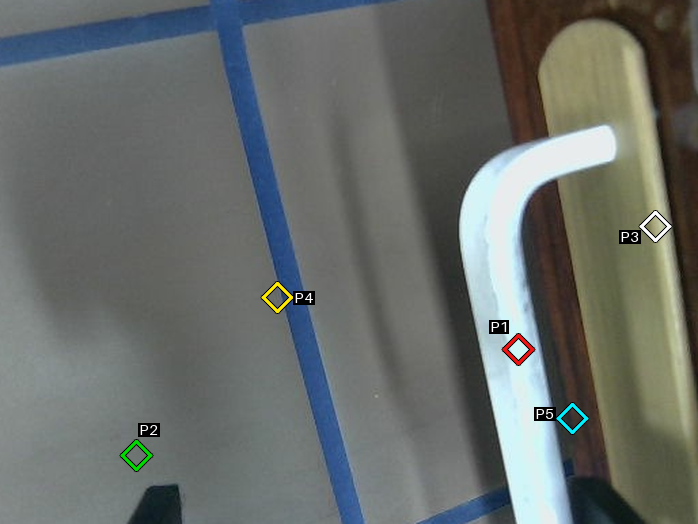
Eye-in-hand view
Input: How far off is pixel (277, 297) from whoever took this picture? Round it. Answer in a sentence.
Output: The depth of pixel (277, 297) is 0.26 m.
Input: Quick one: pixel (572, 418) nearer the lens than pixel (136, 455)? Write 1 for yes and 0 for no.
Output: 1
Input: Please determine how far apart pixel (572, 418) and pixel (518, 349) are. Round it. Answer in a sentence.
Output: Between pixel (572, 418) and pixel (518, 349), the distance is 0.06 m.
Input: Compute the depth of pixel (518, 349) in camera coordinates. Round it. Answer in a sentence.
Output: Pixel (518, 349) is at a depth of 0.14 m.
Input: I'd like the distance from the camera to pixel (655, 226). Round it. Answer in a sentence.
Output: The distance between the lens and pixel (655, 226) is 0.14 m.
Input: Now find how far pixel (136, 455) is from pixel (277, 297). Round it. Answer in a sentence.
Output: The distance separating pixel (277, 297) and pixel (136, 455) is roughly 0.08 m.
